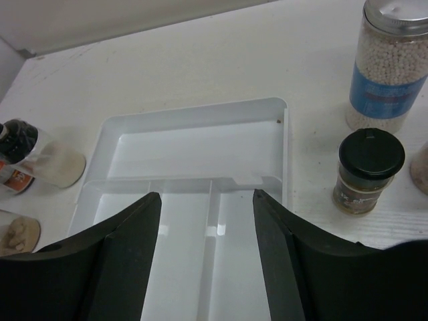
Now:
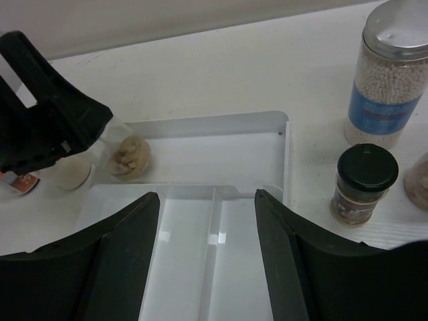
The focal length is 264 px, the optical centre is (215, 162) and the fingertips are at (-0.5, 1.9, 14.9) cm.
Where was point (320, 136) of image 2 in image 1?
[321, 122]
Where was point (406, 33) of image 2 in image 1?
[412, 4]
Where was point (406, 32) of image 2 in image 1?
[412, 4]
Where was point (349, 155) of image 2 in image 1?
[351, 141]
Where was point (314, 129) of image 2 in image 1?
[314, 115]
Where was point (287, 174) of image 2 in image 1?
[286, 164]
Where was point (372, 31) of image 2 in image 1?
[375, 4]
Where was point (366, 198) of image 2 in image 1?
[371, 187]
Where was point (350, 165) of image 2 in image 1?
[352, 152]
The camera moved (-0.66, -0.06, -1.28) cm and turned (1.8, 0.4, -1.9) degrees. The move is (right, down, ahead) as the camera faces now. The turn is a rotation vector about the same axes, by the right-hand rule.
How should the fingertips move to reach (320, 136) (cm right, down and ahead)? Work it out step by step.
In image 1: (321, 122)
Lens distortion: small
Without the rotation = (321, 122) rotated by (-1.8, -0.4, 1.9) degrees = (320, 134)
Parallax in y = 134 − 136 = -2 px, too small to triangulate
Depth ≈ 33.4 cm
Right of the camera ≈ 13.4 cm
Down from the camera ≈ -3.4 cm
Offset = (right, down, depth) − fingertips = (13.4, -3.4, 33.4) − (-0.5, 1.9, 14.9) = (13.9, -5.3, 18.5) cm
Between the fingers? no
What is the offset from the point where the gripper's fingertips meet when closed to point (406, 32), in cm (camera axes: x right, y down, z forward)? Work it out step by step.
In image 1: (412, 4)
Lens distortion: small
Without the rotation = (412, 4) rotated by (-1.8, -0.4, 1.9) degrees = (411, 22)
Parallax in y = 22 − 32 = -10 px
Pixels from centre = 22 − 162 = -140 px
Depth = (focal length × move down − pixels from centre × move ahead) / parallax = (264 × (-0.06) − (-140) × (-1.28)) / (-10) = (-15.84 − 179.2) / (-10) = -195.04 / (-10) = 19.5 cm
Right of the camera ≈ 14.4 cm
Down from the camera ≈ -9.8 cm
Offset = (right, down, depth) − fingertips = (14.4, -9.8, 19.5) − (-0.5, 1.9, 14.9) = (14.9, -11.7, 4.6) cm
Between the fingers? no
